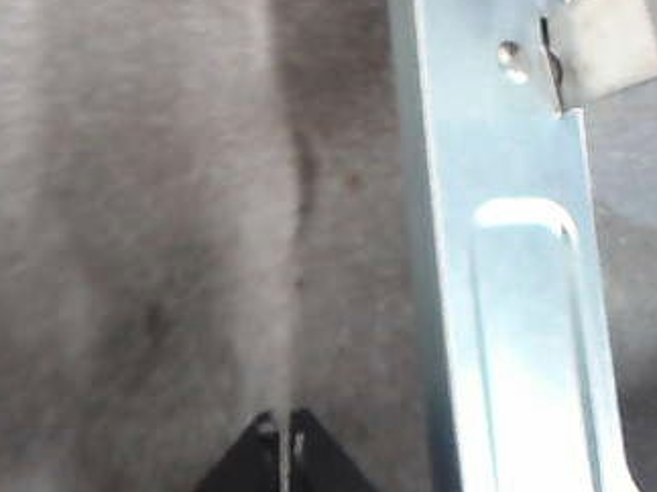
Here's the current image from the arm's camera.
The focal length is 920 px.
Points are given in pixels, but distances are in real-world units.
Query: Find the distance between pixel (312, 96) and pixel (196, 375). A rough figure will do.
Result: Looks like 2 in.
Query: Compute the depth of pixel (163, 214) in camera coordinates. A rough figure will do.
Result: Depth: 6 in.
Query: what depth is pixel (57, 275) at
A rough figure will do.
Result: Roughly 5 in from the viewpoint.
Query: So which is further, pixel (312, 96) or pixel (74, 35)?
Result: Pixel (312, 96) is the more distant one.
Query: camera to pixel (196, 375) distance pls
A rough figure will do.
Result: About 6 in.
Query: Depth to pixel (163, 362), please. A rough figure will do.
Result: I'd say 6 in.
